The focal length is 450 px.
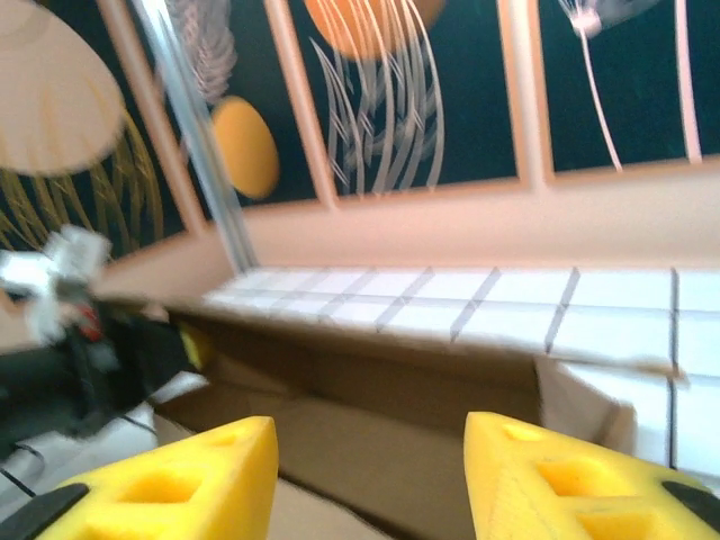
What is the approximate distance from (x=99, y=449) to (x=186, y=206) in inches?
20.55

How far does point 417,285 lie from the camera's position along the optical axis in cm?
62.6

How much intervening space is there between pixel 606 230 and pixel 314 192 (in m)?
0.464

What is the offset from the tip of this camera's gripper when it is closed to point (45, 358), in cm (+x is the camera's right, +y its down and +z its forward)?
(-18.4, 1.4, 16.2)

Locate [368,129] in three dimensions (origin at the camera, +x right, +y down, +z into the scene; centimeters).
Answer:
(1.3, -22.1, 67.8)

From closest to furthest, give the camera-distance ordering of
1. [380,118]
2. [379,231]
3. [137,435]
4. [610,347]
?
[610,347] → [137,435] → [380,118] → [379,231]

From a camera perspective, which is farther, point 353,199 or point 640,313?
point 353,199

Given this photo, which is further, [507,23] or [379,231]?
[379,231]

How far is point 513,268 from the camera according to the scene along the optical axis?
59.9cm

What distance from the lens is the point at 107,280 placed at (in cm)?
73.5

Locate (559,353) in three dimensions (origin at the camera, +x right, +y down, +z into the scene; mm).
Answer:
(183, 72, 405)

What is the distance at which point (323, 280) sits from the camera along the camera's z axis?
739mm

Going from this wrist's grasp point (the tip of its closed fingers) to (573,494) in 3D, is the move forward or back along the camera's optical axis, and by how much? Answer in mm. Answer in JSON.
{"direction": "back", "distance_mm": 21}

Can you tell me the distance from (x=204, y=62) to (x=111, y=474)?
0.881 metres

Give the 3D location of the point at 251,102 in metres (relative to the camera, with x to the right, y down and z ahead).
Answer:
(-0.191, -0.304, 0.783)

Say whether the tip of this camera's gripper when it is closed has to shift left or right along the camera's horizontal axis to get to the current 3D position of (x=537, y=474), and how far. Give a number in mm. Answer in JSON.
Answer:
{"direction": "right", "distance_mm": 25}

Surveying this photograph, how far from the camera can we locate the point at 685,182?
0.487 meters

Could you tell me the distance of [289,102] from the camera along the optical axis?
0.738 metres

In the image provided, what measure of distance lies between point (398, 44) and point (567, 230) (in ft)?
1.098

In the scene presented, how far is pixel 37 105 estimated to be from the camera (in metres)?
0.665

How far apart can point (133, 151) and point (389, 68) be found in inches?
18.66

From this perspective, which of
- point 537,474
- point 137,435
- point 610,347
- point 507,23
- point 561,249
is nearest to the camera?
point 537,474

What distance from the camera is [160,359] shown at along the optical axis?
0.293 meters

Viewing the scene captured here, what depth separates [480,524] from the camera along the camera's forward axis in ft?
0.268

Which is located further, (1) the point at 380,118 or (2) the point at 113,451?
(1) the point at 380,118

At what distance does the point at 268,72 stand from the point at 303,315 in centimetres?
41.4

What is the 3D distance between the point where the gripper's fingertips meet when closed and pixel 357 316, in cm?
48.8
